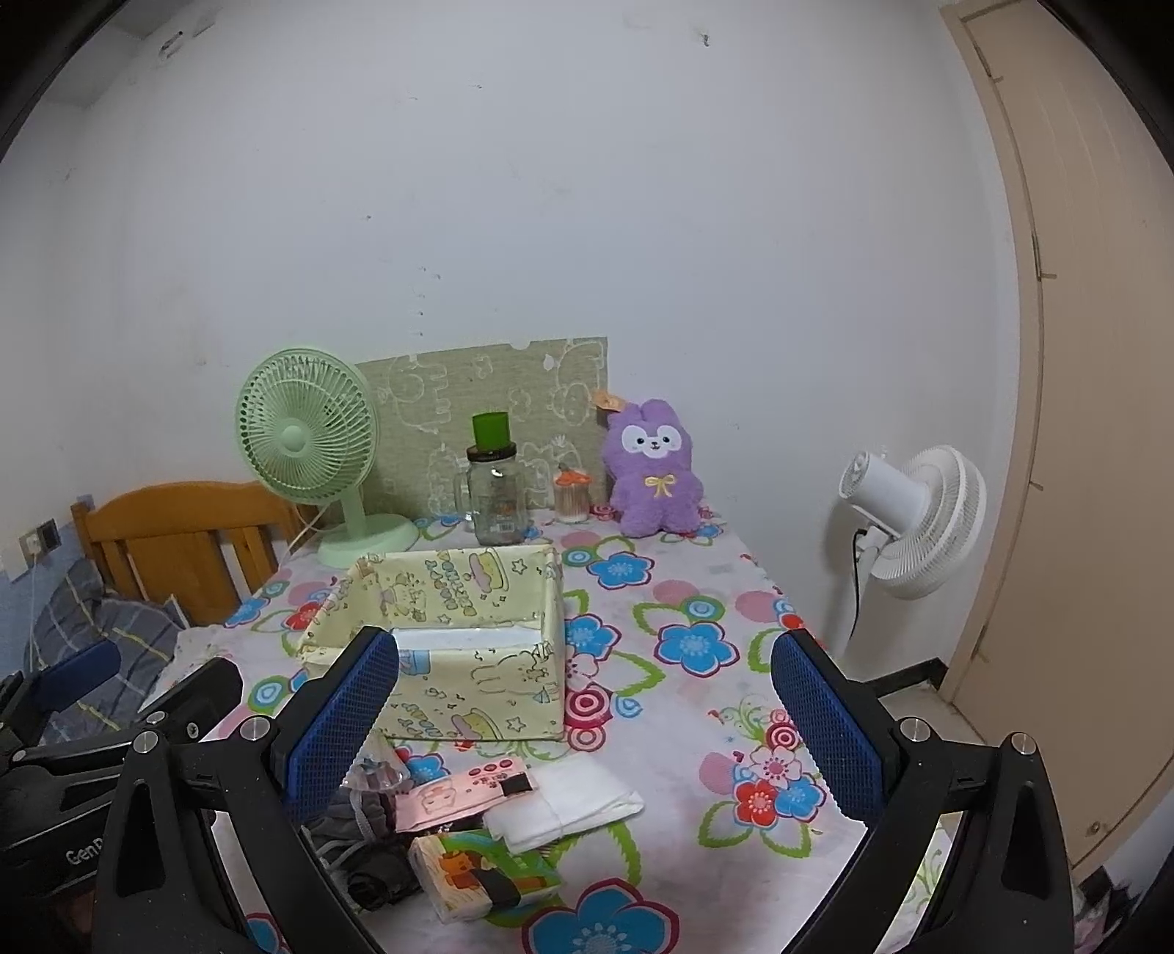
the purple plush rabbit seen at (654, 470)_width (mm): 127
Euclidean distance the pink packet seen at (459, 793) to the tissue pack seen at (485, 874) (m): 0.061
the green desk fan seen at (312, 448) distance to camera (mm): 496
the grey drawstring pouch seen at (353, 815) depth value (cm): 19.3
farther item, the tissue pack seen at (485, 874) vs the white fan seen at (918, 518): white fan
